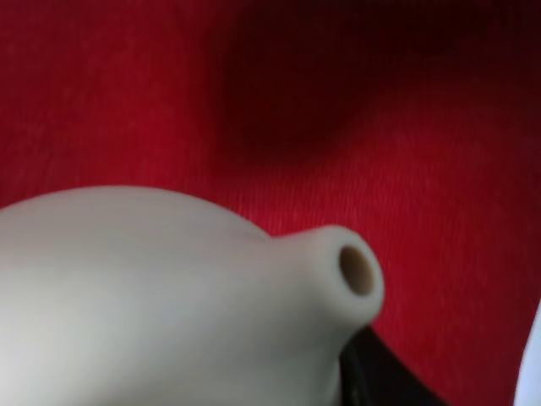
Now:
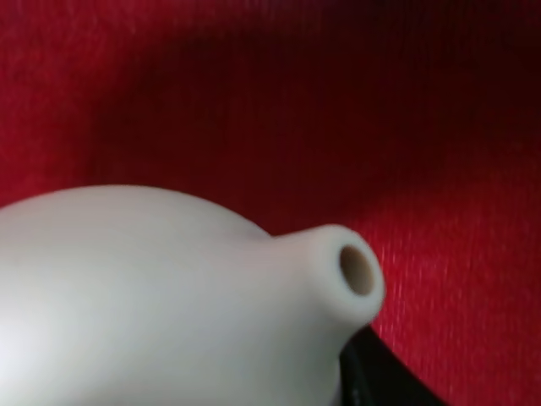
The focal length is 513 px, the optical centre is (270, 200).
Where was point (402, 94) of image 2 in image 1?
[387, 40]
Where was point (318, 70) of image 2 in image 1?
[333, 12]
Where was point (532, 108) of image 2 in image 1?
[472, 66]
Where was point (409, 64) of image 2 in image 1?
[395, 20]
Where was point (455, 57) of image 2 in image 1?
[426, 21]
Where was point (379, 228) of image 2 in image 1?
[356, 132]
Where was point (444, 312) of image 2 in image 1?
[390, 200]
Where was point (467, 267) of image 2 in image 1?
[411, 171]
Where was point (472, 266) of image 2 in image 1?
[414, 171]
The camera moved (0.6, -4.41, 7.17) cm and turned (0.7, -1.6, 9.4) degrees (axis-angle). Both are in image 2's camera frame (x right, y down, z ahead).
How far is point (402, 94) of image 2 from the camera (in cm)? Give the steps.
Match in image 1: (387, 40)
Lens distortion: small
With the camera's turn undone = (387, 40) rotated by (-0.7, 1.6, -9.4) degrees = (374, 28)
Disparity in y = 28 - 94 = -66 px
Pixels from centre = 28 - 200 = -172 px
Depth = (focal length * move down - pixels from centre * move ahead) / disparity = (513 * (-4.41) - (-172) * 7.17) / (-66) = (-2262.33 - (-1233.24)) / (-66) = -1029.09 / (-66) = 15.6 cm
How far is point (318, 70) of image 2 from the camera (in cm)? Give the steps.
Match in image 1: (333, 12)
Lens distortion: small
With the camera's turn undone = (333, 12) rotated by (-0.7, 1.6, -9.4) degrees = (316, 10)
Disparity in y = 10 - 70 = -60 px
Pixels from centre = 10 - 200 = -190 px
Depth = (focal length * move down - pixels from centre * move ahead) / disparity = (513 * (-4.41) - (-190) * 7.17) / (-60) = (-2262.33 - (-1362.3)) / (-60) = -900.03 / (-60) = 15.0 cm
